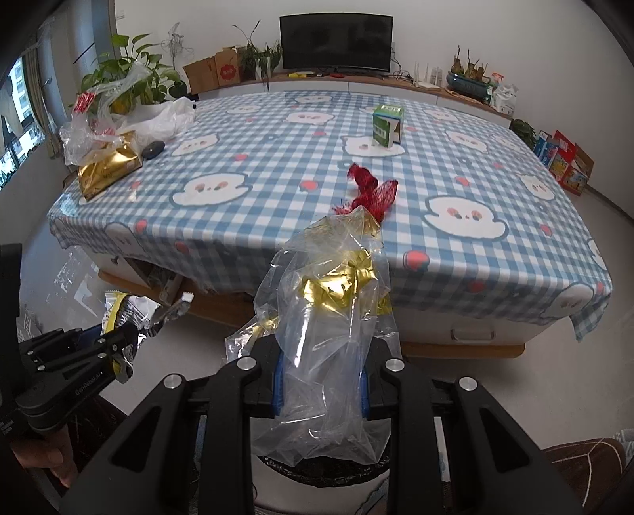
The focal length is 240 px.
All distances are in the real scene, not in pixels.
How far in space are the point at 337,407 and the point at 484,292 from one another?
9.10 inches

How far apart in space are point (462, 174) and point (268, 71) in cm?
157.1

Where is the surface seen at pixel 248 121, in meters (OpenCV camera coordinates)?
(-0.161, -0.294, 0.452)

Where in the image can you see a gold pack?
(107, 168)

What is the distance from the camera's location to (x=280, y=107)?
51.0 cm

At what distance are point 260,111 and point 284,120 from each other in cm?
11.2

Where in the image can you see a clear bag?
(329, 309)

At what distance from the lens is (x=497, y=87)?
101.8cm

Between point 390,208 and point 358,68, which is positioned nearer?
point 390,208

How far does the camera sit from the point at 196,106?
61.3 cm

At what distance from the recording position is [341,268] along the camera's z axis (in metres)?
0.10

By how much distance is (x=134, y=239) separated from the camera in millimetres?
278

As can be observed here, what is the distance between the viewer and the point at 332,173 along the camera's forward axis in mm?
309

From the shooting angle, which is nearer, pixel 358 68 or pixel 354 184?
pixel 354 184

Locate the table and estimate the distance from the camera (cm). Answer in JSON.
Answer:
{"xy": [277, 166], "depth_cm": 32.4}

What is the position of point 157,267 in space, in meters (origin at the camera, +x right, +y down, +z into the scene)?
(-0.432, 0.024, 0.530)

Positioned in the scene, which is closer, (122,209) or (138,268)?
(122,209)

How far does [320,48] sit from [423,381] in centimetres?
178.7

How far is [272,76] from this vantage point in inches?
52.05

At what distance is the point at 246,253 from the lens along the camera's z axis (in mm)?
253
